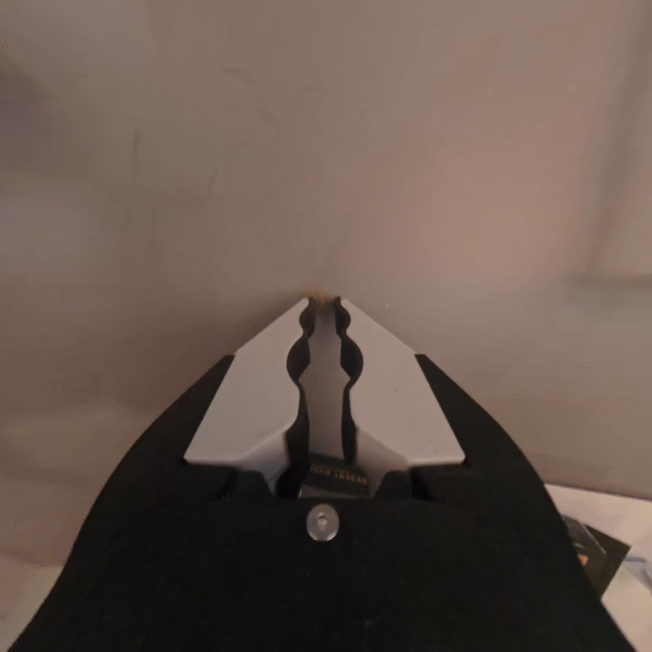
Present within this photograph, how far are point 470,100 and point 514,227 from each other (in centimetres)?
6.4

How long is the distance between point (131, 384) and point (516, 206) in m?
0.233

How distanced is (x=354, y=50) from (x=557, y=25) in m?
0.092

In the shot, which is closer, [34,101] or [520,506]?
[520,506]

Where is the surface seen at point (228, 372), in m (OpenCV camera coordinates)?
(-0.030, 0.014, 0.087)

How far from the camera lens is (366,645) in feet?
0.121

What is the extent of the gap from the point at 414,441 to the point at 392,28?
6.81 inches

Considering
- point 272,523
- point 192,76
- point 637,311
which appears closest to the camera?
point 272,523

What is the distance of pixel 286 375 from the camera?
0.280 feet

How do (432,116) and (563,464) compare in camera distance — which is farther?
(563,464)

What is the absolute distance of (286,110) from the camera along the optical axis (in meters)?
0.135

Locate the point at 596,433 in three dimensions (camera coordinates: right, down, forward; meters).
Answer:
(0.166, 0.066, 0.172)

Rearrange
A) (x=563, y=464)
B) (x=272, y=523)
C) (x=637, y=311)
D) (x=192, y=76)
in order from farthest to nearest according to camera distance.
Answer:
(x=563, y=464) → (x=637, y=311) → (x=192, y=76) → (x=272, y=523)

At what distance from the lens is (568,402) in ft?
0.550

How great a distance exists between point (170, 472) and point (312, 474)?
112mm

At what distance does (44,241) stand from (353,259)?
0.162 metres

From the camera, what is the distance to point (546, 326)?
0.518 feet

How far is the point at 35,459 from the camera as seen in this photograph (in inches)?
6.87

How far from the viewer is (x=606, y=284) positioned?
152 millimetres

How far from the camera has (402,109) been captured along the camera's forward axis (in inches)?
5.31

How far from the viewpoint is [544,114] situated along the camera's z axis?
135 mm

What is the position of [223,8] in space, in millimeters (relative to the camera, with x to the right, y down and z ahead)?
(-46, -141, 126)
